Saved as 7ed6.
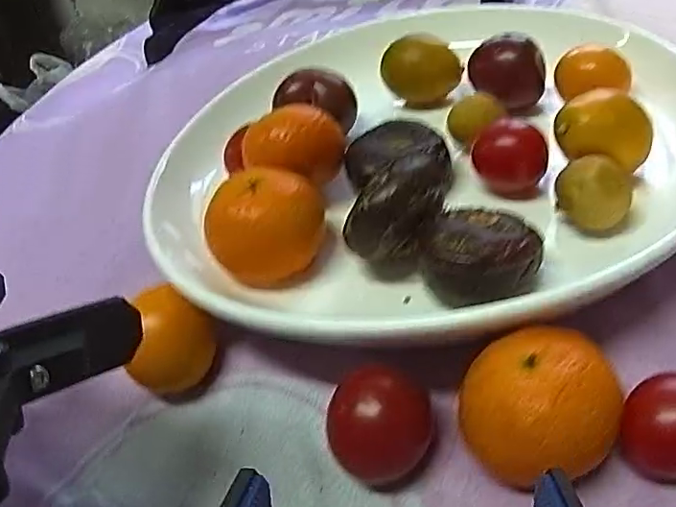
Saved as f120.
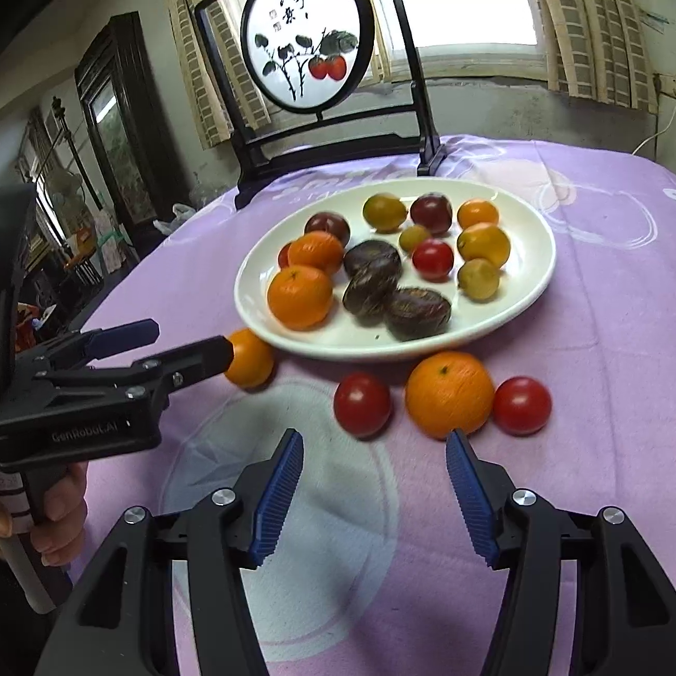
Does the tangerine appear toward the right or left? right
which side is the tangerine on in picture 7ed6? right
